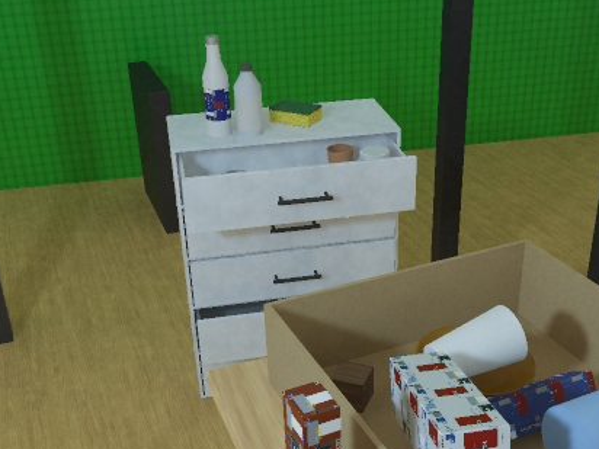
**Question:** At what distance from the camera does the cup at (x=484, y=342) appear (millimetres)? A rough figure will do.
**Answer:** 955

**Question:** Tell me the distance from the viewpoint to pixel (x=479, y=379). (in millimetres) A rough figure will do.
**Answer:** 1017

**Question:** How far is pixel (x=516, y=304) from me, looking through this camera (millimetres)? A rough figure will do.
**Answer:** 1209

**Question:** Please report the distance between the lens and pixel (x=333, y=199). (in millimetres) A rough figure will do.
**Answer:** 1891

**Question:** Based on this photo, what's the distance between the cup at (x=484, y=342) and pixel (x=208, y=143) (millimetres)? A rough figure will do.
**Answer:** 1160

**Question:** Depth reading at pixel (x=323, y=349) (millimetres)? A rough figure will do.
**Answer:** 1096

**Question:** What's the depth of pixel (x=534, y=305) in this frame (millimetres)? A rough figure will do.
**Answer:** 1175

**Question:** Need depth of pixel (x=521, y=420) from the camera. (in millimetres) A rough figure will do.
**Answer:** 936

